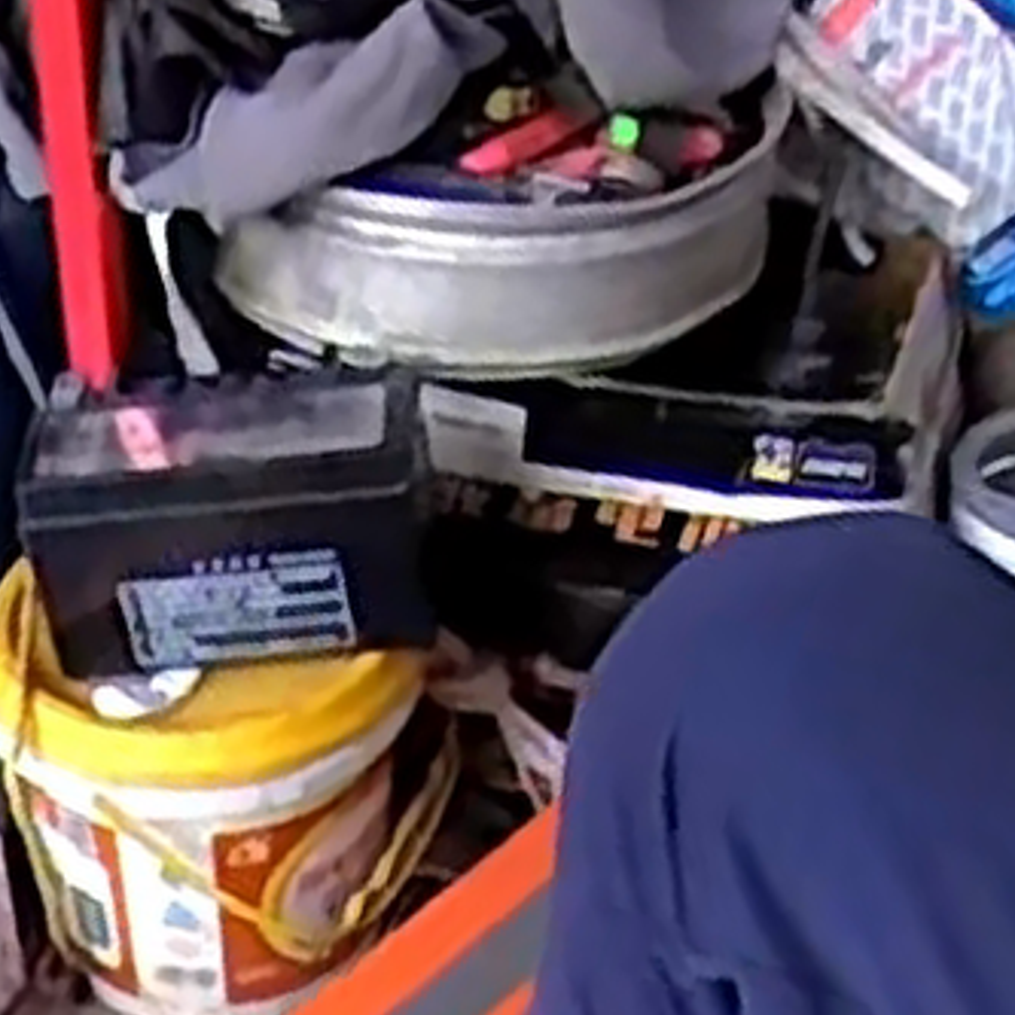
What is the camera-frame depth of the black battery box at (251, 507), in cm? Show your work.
Opposite edges: (17, 525), (426, 525)
True size across the line of sight ≈ 16.0 cm
Size in the image = 426 − 17 = 409 px
Focal length ≈ 2220 px
Depth = focal length × true size / size in the image = 2220 × 16.0 / 409 = 86.8 cm
